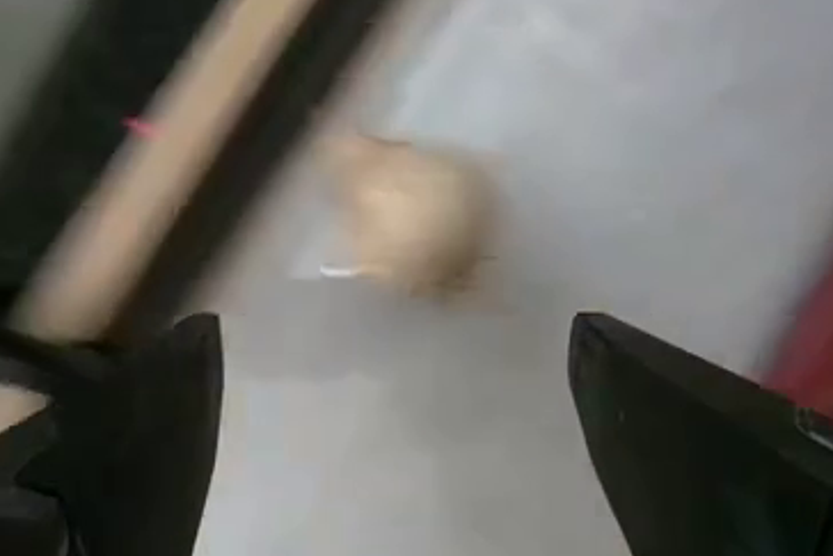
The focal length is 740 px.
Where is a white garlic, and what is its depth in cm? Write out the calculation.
Position in the image: (410, 211)
Edges: (340, 205), (488, 234)
Apparent span = √((488 − 340)² + (234 − 205)²) = 151 px
Physical span ≈ 4.1 cm
Distance = focal length × physical span / apparent span = 740 × 4.1 / 151 = 20.1 cm
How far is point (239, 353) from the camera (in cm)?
23.2
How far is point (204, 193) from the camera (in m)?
0.221
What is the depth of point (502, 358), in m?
0.224
